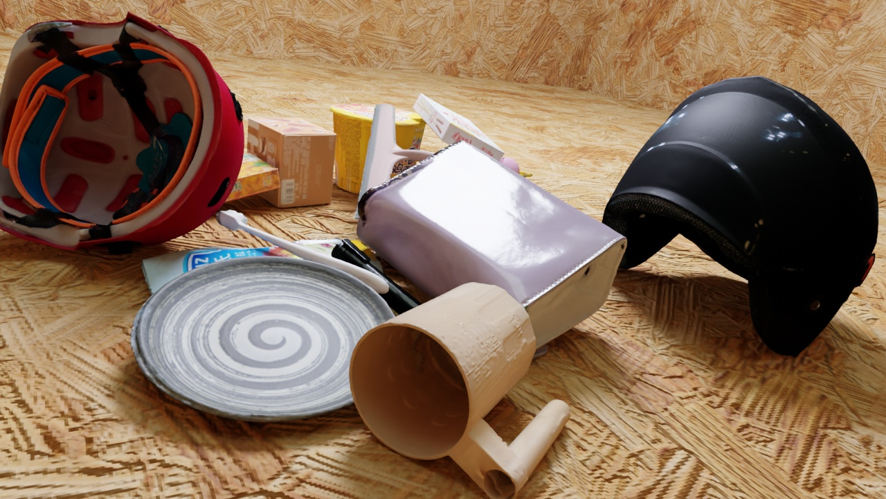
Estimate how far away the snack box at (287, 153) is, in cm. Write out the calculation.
Opposite edges: (290, 118), (290, 207)
Physical span ≈ 11.3 cm
Apparent span = 207 - 118 = 89 px
Focal length ≈ 640 px
Depth = focal length · physical span / apparent span = 640 · 11.3 / 89 = 81.3 cm
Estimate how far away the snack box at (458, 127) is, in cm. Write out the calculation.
Opposite edges: (413, 106), (503, 156)
Physical span ≈ 13.6 cm
Apparent span = √((503 - 413)² + (156 - 106)²) = 103 px
Depth = focal length · physical span / apparent span = 640 · 13.6 / 103 = 84.5 cm
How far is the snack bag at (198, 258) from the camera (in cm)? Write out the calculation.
Opposite edges: (142, 273), (372, 250)
Physical span ≈ 19.9 cm
Apparent span = √((372 - 142)² + (273 - 250)²) = 231 px
Depth = focal length · physical span / apparent span = 640 · 19.9 / 231 = 55.1 cm
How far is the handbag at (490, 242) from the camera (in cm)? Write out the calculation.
Opposite edges: (379, 184), (595, 312)
Physical span ≈ 22.1 cm
Apparent span = √((595 - 379)² + (312 - 184)²) = 251 px
Depth = focal length · physical span / apparent span = 640 · 22.1 / 251 = 56.4 cm
